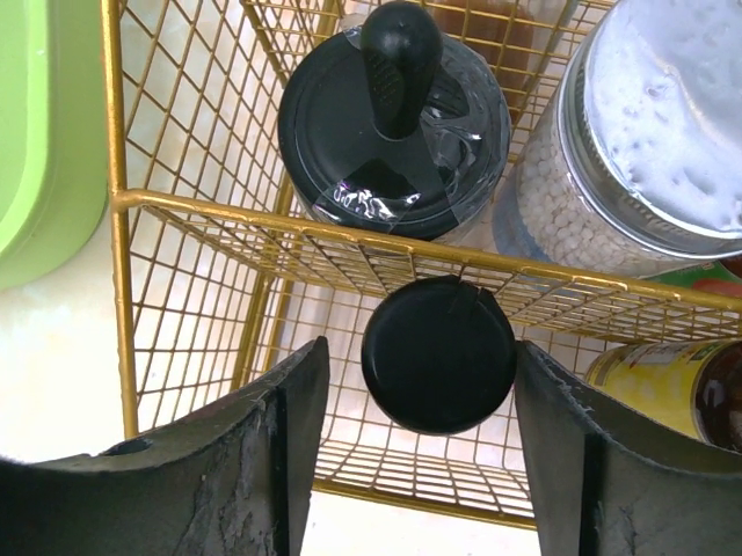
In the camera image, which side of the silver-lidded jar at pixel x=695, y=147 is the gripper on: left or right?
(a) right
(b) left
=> (b) left
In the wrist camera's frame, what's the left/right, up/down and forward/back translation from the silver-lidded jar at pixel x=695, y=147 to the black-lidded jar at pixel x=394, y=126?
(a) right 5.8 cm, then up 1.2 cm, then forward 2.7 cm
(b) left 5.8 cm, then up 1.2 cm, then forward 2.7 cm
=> (b) left 5.8 cm, then up 1.2 cm, then forward 2.7 cm
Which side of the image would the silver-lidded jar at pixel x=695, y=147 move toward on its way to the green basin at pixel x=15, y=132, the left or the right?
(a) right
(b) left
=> (b) left
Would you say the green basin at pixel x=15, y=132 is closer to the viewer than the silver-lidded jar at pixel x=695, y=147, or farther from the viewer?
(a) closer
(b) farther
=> (b) farther
